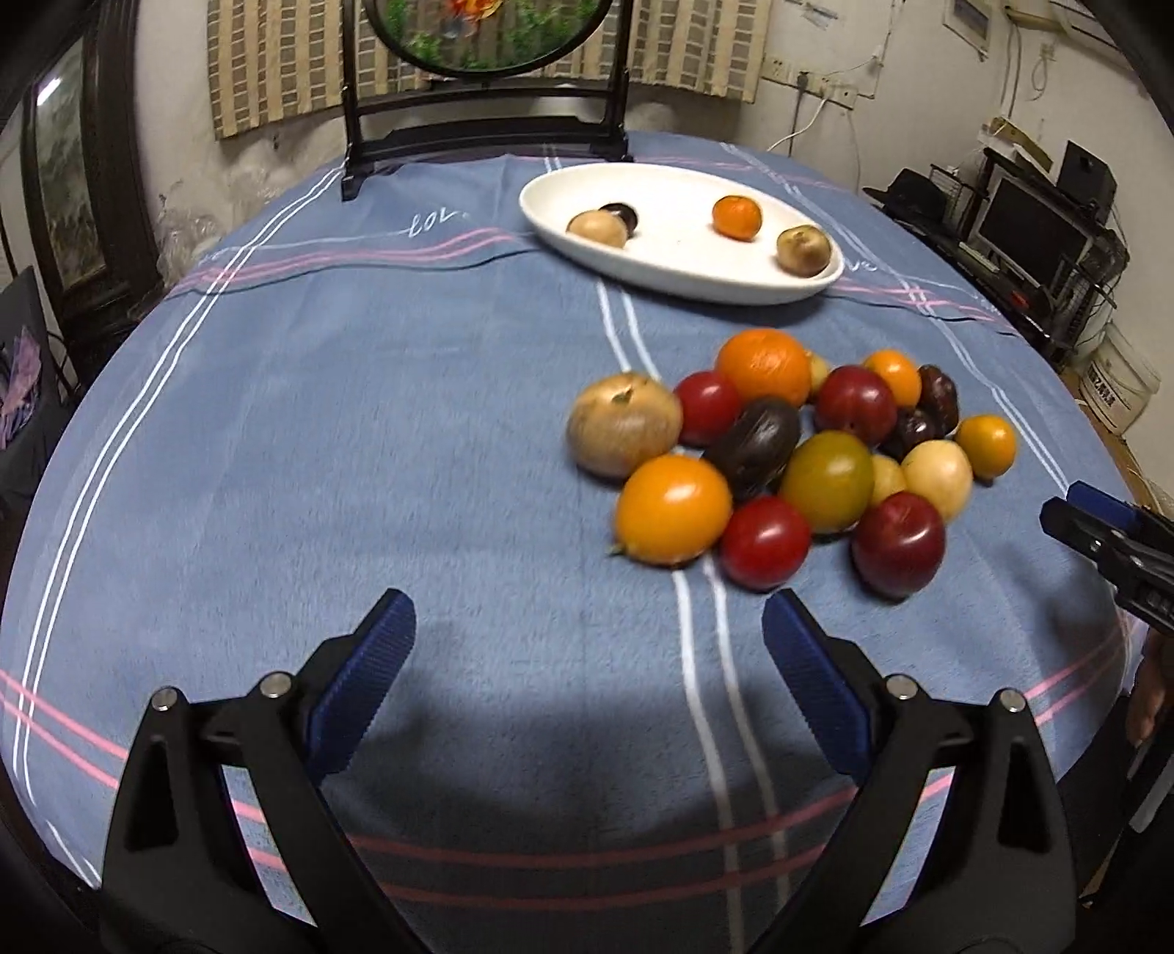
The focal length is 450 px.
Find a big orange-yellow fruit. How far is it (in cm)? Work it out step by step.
Pixel: (674, 508)
Edge pixels: (660, 565), (686, 456)
Size in the image = √((686 - 660)² + (565 - 456)²) = 112 px
True size ≈ 3.6 cm
Depth = focal length · true size / size in the image = 450 · 3.6 / 112 = 14.5 cm
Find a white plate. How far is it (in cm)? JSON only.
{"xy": [674, 253], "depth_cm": 30.3}
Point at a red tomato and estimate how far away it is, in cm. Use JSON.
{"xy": [768, 534], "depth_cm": 13.4}
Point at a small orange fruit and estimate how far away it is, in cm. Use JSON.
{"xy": [735, 213], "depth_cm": 31.6}
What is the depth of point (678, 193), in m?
0.374
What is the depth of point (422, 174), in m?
0.423
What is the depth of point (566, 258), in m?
0.267
